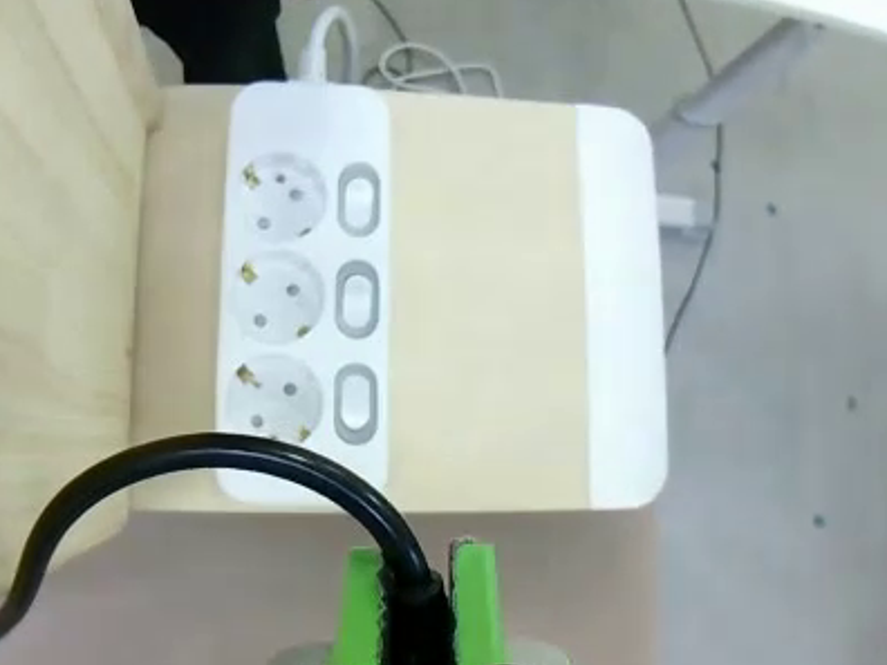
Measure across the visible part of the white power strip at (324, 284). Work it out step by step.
True span ≈ 6.8 cm
Opposite edges: (223, 283), (389, 285)
Span in pixels = √((389 − 223)² + (285 − 283)²) = 166 px
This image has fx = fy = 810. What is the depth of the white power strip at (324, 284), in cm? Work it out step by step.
Depth = focal length × true span / span in pixels = 810 × 6.8 / 166 = 33.2 cm
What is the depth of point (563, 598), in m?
0.42
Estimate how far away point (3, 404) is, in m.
0.19
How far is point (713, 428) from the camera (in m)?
1.42
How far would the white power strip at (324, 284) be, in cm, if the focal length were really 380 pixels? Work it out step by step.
Depth = focal length × true span / span in pixels = 380 × 6.8 / 166 = 15.6 cm
